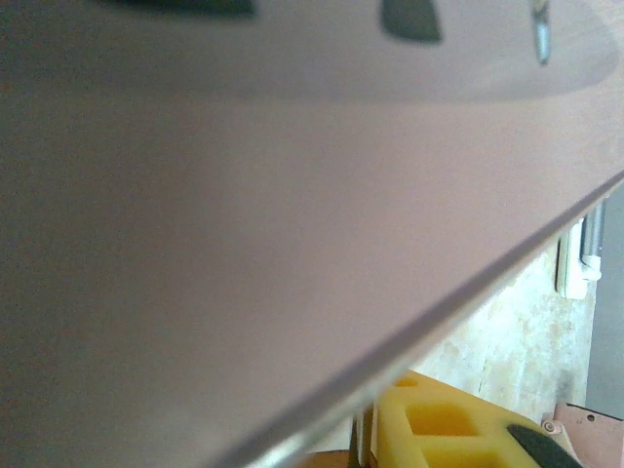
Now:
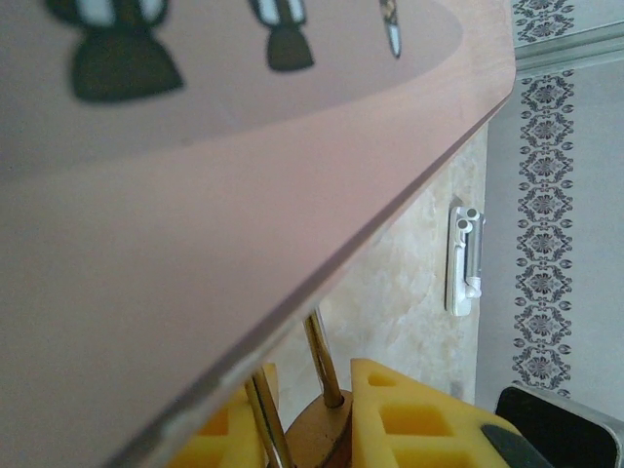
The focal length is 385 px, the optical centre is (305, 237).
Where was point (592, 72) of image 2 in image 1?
out of view
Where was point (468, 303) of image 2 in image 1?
[583, 286]
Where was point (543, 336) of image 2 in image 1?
out of view
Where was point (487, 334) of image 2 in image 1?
[604, 327]
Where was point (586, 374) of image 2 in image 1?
out of view
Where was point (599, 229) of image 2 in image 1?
out of view
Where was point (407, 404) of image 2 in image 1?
moved
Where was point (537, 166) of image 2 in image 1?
out of view
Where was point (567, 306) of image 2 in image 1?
out of view
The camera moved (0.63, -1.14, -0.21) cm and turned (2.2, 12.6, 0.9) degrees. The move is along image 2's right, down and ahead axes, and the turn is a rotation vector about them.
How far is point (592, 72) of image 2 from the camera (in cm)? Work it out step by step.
In image 1: out of view, so can't triangulate
Depth ≈ 57.2 cm
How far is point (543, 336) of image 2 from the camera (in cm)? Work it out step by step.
In image 1: out of view, so can't triangulate
Depth ≈ 53.9 cm
